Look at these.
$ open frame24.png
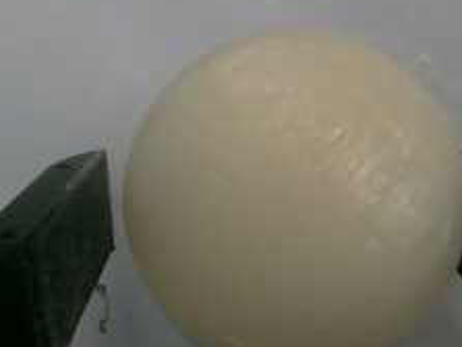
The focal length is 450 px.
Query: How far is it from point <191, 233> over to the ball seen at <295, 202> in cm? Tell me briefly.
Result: roughly 1.8 cm
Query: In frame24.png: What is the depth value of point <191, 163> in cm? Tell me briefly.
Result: About 7.6 cm.
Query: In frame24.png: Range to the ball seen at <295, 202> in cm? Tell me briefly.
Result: About 7.3 cm.
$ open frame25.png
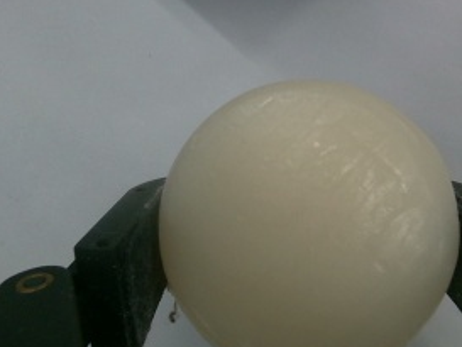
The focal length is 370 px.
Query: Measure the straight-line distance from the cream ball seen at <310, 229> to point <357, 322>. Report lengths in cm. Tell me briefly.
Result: Looks like 2.0 cm.
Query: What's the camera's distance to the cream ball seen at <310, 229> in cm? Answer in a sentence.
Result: The cream ball seen at <310, 229> sits about 7.0 cm away.
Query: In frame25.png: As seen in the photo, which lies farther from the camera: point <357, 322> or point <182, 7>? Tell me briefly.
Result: Probably point <182, 7>.
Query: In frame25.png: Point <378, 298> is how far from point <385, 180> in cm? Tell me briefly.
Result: Roughly 2.3 cm.
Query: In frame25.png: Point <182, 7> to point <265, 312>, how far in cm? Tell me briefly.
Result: Somewhere around 14.1 cm.
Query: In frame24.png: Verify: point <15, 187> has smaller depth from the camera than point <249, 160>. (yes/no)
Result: No
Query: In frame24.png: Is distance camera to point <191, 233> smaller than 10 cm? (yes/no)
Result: Yes
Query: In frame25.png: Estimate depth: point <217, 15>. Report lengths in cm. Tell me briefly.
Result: Looks like 16.3 cm.
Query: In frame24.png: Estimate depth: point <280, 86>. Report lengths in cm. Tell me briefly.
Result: 7.6 cm, roughly.
